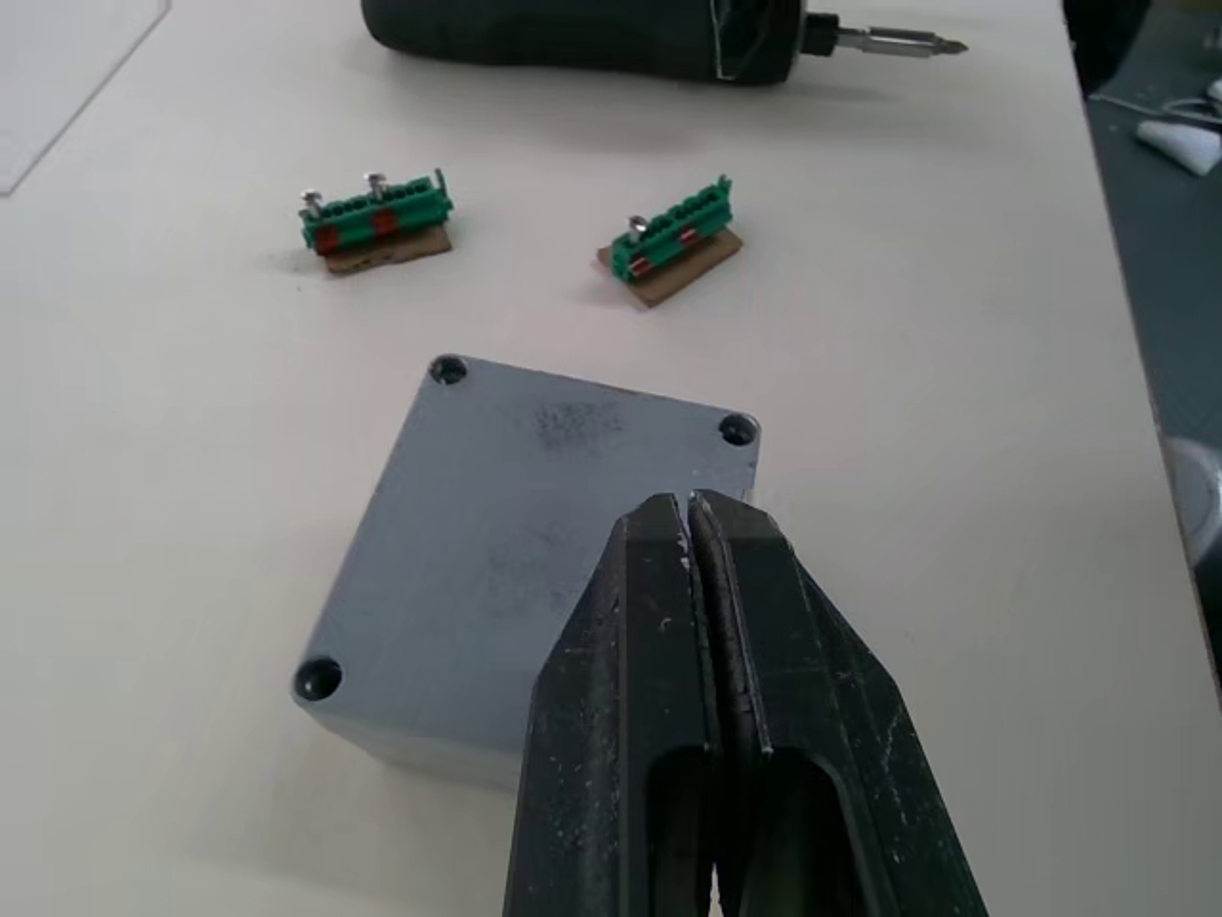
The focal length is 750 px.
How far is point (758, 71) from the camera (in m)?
0.275
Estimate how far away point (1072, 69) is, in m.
0.303
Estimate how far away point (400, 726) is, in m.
0.114
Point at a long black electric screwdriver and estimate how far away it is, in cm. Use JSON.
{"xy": [573, 27], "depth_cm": 26.9}
